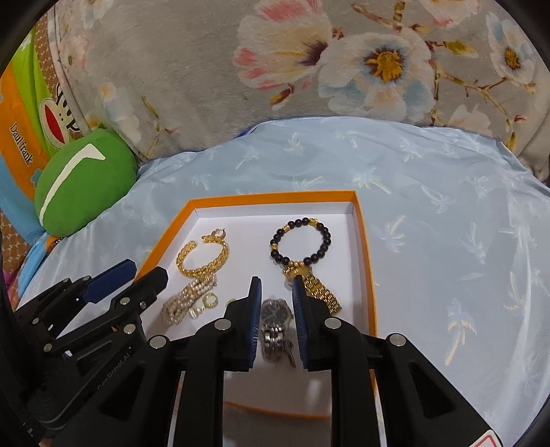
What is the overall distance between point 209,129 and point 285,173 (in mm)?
232

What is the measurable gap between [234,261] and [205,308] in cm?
5.7

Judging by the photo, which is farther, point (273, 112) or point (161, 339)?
point (273, 112)

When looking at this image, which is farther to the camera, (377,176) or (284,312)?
(377,176)

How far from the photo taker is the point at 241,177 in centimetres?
32.5

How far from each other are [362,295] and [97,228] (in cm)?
48.0

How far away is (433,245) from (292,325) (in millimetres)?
162

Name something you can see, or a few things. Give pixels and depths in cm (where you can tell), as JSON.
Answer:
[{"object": "gold watch", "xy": [318, 287], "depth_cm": 15.9}, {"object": "grey floral blanket", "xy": [344, 58], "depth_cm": 25.1}, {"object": "orange-rimmed white tray", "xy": [364, 248], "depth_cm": 16.3}, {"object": "black bead bracelet", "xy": [301, 242]}, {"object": "silver watch", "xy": [275, 325], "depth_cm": 13.2}, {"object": "pearl strand", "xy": [187, 297]}]

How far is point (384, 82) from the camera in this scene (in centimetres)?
26.4

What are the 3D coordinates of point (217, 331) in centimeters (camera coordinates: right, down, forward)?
(-2.3, 3.9, 7.3)

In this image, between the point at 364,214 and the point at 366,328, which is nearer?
the point at 366,328

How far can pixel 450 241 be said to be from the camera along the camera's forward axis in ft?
0.562

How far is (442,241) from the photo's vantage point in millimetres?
174

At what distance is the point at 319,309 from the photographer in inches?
3.36

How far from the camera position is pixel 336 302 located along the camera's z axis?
152 mm

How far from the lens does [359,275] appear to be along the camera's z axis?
173mm

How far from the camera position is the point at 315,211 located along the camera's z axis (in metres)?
0.241

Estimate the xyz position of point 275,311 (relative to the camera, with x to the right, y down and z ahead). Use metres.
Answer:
(0.000, 0.056, 0.141)
